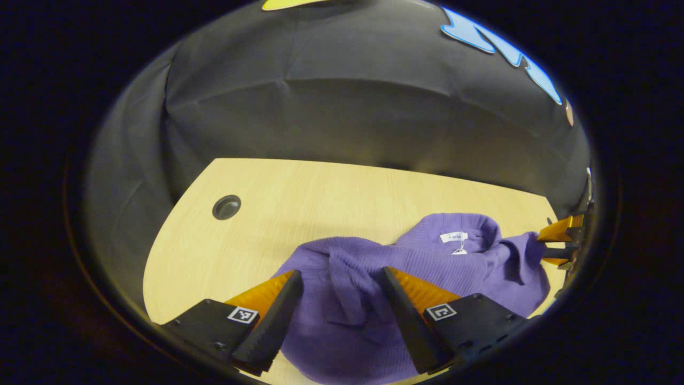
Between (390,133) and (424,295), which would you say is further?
(390,133)

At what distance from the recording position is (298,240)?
0.222m

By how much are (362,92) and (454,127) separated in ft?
0.644

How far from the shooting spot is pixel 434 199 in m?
0.293

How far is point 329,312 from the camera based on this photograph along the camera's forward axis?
0.124 metres

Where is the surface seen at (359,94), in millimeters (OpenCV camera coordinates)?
(31, -205, 251)

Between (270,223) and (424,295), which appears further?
(270,223)

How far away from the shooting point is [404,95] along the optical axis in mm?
237

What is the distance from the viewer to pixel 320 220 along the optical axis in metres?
0.248

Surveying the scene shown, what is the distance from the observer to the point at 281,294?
0.291ft

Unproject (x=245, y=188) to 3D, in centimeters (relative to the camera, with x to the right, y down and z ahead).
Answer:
(-18.3, -1.8, 28.3)

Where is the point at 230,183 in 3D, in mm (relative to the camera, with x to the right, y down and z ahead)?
(-226, -32, 291)

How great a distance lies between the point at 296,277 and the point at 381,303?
0.077 metres

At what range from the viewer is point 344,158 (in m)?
0.365

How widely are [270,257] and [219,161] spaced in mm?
325

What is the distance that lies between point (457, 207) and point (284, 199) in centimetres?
32.6

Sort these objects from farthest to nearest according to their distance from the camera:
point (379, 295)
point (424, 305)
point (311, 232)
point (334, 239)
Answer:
point (311, 232)
point (334, 239)
point (379, 295)
point (424, 305)

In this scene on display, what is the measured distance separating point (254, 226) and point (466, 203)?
40.1 cm

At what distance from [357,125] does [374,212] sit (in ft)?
0.617

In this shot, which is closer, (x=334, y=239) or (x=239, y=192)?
(x=334, y=239)

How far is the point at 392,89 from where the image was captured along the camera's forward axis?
231mm

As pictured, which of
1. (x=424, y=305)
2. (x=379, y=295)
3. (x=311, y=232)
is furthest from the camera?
(x=311, y=232)

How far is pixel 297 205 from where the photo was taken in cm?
26.5
